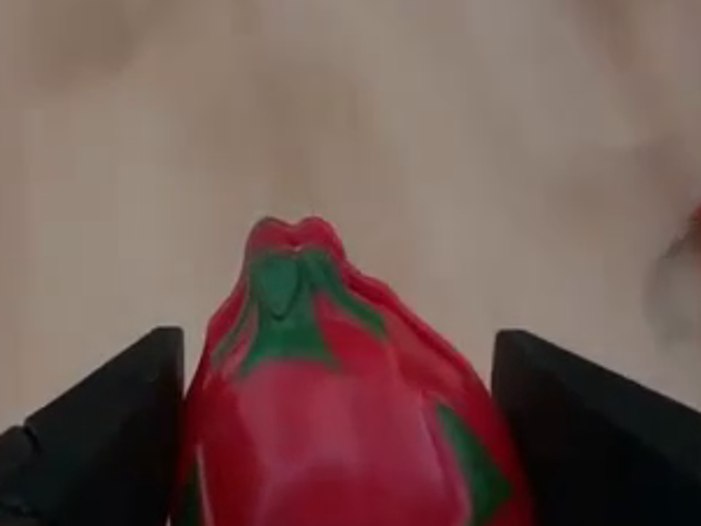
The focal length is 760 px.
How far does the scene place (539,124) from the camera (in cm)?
28.2

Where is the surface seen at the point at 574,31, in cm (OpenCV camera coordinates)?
(8.7, -9.2, 30.3)

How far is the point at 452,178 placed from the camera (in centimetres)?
27.2

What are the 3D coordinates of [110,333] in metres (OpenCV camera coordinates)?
(-0.080, 0.024, 0.246)

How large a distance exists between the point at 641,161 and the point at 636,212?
22 millimetres

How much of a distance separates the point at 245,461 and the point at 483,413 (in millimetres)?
29

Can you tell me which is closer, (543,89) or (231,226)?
(231,226)

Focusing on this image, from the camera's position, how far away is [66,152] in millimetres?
282

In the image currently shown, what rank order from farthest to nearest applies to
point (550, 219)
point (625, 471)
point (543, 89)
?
point (543, 89)
point (550, 219)
point (625, 471)

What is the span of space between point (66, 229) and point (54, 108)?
0.194 ft

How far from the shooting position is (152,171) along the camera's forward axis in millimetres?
276

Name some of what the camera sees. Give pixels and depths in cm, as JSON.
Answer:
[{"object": "large red strawberry-like fruit", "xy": [336, 464], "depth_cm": 8.5}]

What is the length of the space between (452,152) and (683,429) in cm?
20.7

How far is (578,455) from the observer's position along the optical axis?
86 mm

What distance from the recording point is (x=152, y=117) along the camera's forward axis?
0.289 m

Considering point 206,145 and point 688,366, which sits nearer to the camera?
point 688,366

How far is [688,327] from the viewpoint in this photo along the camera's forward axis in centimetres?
24.4

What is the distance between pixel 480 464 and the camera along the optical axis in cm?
9.0
